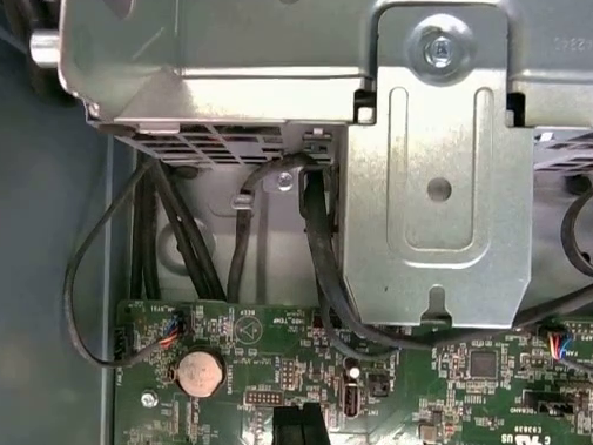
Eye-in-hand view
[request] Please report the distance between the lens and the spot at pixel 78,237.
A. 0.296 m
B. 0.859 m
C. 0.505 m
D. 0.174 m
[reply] D. 0.174 m
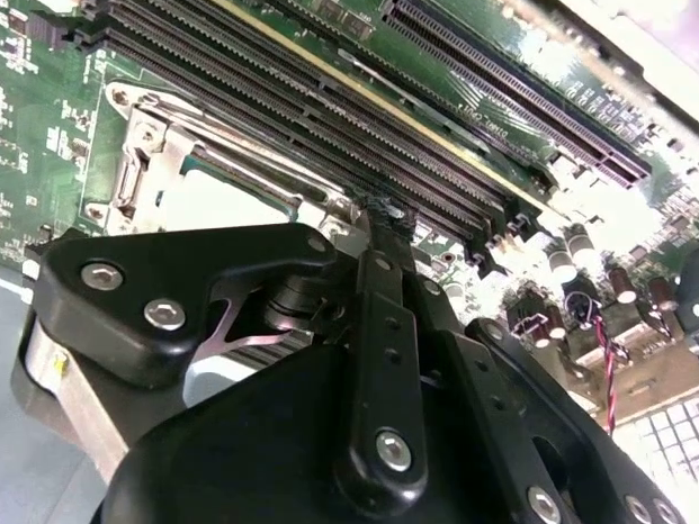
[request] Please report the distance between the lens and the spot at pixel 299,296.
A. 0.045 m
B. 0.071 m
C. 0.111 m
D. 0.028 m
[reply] C. 0.111 m
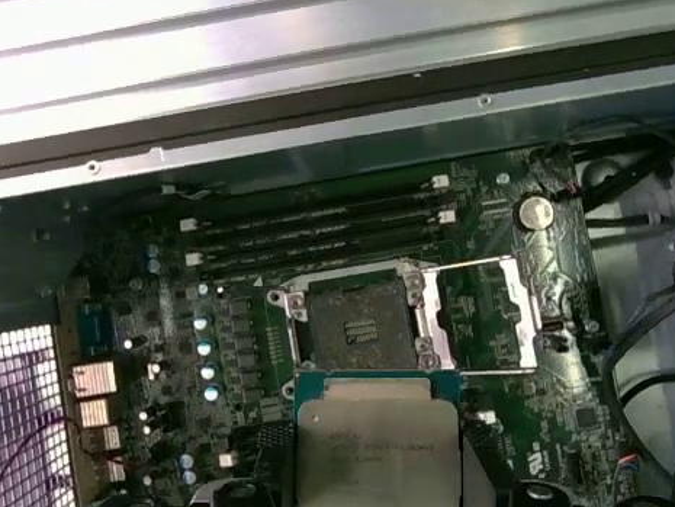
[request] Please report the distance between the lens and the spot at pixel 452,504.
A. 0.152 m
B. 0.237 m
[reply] A. 0.152 m
